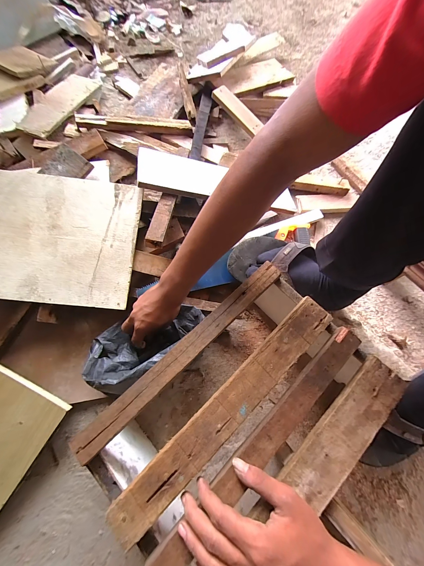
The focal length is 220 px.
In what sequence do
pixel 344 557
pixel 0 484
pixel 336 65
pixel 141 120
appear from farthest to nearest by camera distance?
pixel 141 120 > pixel 0 484 > pixel 344 557 > pixel 336 65

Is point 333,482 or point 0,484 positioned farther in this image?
point 0,484

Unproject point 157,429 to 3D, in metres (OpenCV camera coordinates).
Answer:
(-0.101, 0.271, 0.414)

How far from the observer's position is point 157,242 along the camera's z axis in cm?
40.8

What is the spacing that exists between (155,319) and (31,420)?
27.4 centimetres

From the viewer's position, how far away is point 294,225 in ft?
1.82

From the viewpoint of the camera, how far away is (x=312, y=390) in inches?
11.53

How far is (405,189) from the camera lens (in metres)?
0.24

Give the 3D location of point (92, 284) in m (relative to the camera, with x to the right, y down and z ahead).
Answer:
(-0.233, 0.003, 0.437)

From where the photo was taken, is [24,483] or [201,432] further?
[24,483]

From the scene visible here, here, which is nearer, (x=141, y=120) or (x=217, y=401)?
(x=217, y=401)

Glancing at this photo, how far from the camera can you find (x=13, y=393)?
0.39 meters

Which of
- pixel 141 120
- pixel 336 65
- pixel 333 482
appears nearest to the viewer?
pixel 336 65

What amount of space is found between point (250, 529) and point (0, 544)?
44.2cm

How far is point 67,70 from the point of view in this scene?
0.73 m

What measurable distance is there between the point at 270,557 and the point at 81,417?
1.220 ft

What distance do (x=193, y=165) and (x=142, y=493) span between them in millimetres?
626

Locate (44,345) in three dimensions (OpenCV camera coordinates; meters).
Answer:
(-0.335, 0.125, 0.449)

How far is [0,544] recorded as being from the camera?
35.9cm

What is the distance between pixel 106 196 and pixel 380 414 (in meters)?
0.60

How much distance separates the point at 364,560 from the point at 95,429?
0.30 m

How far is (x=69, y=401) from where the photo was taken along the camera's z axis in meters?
0.42

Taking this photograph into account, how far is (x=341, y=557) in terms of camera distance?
0.21 m
